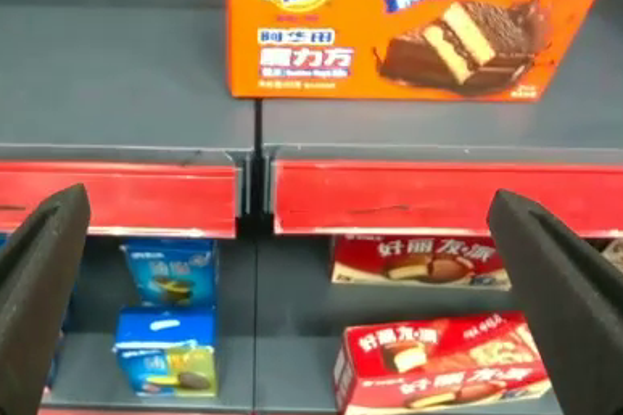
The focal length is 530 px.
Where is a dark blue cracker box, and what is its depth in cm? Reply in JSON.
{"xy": [166, 335], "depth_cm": 50.1}
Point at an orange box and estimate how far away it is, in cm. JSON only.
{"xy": [391, 13], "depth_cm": 24.8}
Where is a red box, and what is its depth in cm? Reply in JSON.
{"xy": [416, 365], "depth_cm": 49.9}
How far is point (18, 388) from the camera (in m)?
0.085
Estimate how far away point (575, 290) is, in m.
0.090
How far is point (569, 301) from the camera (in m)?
0.092
